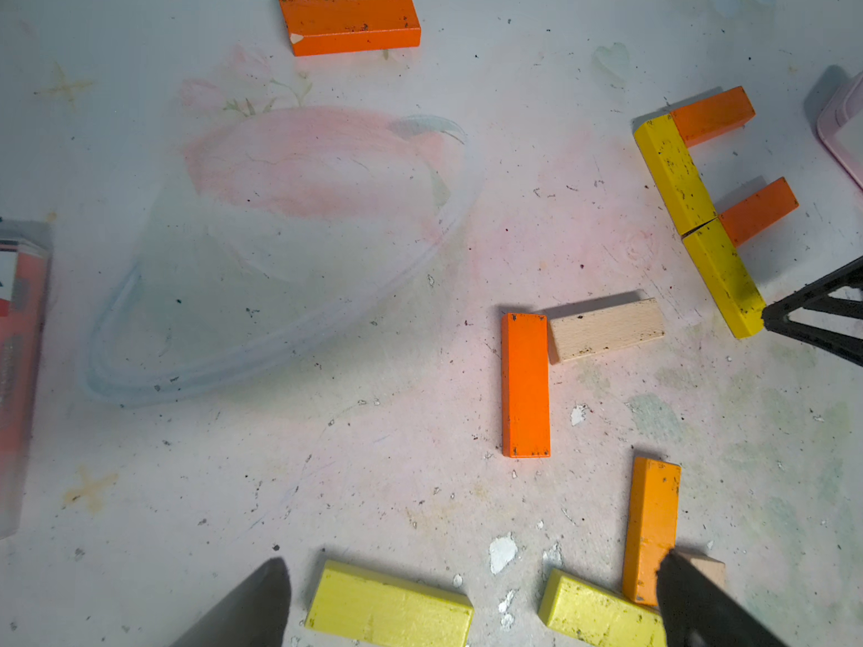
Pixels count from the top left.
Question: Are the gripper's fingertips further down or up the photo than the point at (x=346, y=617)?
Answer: Up

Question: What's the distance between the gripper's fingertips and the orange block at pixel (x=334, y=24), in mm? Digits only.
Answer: 309

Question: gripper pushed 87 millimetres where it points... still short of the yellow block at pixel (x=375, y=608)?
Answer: No

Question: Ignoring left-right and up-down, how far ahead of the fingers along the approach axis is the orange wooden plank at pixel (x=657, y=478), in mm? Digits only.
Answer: 128

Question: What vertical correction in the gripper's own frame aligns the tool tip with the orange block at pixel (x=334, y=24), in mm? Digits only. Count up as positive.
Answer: +154

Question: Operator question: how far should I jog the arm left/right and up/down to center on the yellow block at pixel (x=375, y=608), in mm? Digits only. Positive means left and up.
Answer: [+55, -126]

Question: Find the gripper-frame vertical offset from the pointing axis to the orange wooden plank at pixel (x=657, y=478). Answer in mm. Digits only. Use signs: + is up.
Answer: -103

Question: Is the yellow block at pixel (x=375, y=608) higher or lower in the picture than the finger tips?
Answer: Lower

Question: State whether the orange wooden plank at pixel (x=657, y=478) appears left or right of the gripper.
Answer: right

